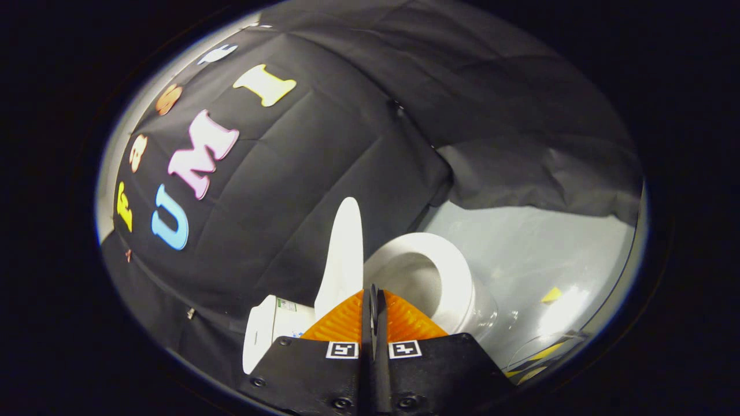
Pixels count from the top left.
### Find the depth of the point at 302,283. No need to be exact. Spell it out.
Seven hundred sixty millimetres.

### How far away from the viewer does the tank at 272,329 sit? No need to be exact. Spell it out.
Three hundred seventeen millimetres.

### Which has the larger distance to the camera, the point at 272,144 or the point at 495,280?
The point at 272,144.

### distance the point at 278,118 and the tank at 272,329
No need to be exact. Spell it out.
Seven hundred thirty-six millimetres.

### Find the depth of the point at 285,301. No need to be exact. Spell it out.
Four hundred forty-nine millimetres.

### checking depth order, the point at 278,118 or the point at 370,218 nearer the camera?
The point at 278,118.

